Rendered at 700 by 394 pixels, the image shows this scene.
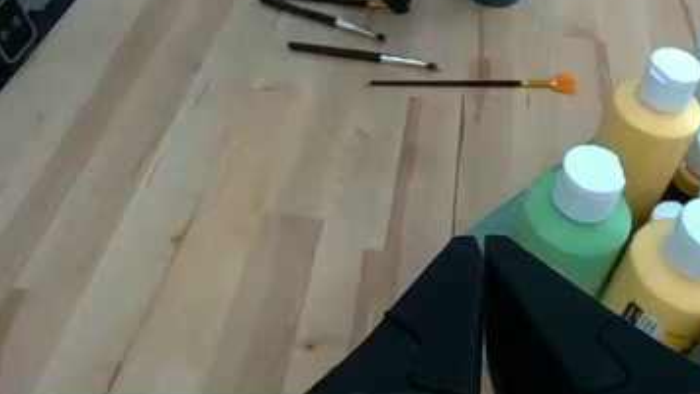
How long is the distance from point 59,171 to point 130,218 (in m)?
0.07

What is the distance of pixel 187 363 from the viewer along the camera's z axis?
0.38 meters

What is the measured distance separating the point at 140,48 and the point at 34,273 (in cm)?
22.2

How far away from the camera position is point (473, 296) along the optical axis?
0.08 metres

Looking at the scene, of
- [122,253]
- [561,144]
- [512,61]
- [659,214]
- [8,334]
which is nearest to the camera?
[659,214]

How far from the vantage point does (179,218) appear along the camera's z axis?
0.45 meters

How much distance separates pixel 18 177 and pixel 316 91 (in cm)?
22.1

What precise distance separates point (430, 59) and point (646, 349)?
1.672 ft

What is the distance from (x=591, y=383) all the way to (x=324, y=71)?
502 mm

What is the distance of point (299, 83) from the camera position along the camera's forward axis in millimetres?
535

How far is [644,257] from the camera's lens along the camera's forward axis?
25.8cm

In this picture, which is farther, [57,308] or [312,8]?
[312,8]

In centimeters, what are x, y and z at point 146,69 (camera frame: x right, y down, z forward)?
(-16.6, -10.6, 54.5)

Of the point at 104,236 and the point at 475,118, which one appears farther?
the point at 475,118

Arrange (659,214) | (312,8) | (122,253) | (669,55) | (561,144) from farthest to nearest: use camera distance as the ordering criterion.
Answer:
(312,8) > (561,144) > (122,253) > (659,214) > (669,55)

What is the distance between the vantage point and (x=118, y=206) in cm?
45.6

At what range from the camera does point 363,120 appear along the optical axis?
50.6 cm

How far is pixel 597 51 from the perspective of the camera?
0.56 metres

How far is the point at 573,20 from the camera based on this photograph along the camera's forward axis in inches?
23.26

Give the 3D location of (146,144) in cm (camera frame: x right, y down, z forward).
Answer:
(-14.8, -4.0, 49.3)

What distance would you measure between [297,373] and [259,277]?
0.07 meters

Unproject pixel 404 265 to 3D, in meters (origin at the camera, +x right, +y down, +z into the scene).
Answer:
(0.037, 0.045, 0.421)

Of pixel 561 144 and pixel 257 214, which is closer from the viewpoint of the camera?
pixel 257 214
